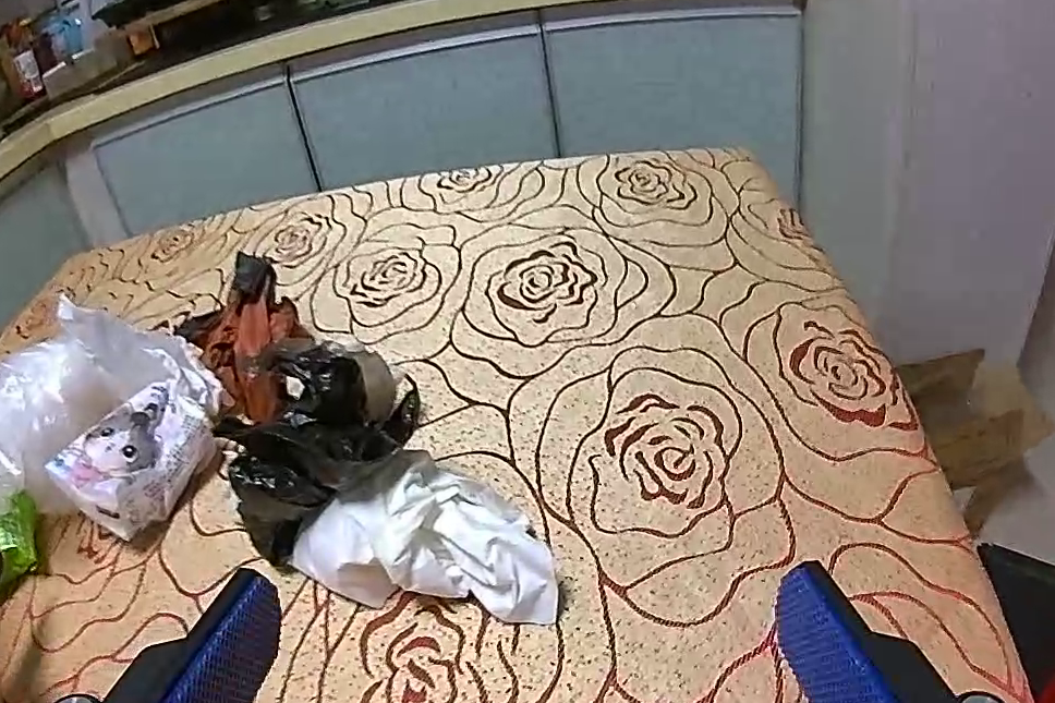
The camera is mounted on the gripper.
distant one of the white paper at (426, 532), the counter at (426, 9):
the counter
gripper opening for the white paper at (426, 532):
4 centimetres
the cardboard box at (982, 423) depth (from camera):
79 centimetres
